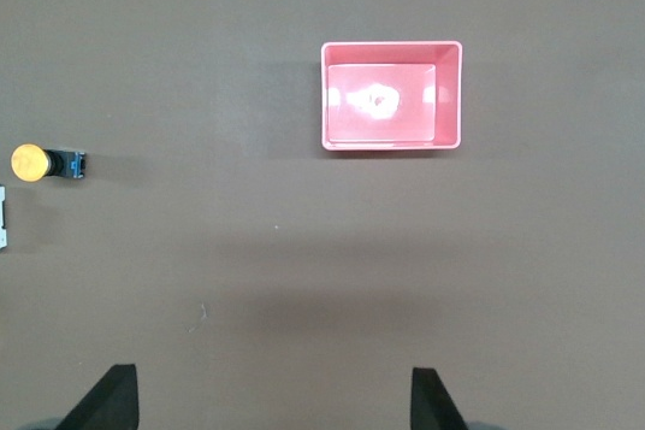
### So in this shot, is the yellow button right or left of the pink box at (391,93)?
Left

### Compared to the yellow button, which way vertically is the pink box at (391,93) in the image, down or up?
Up

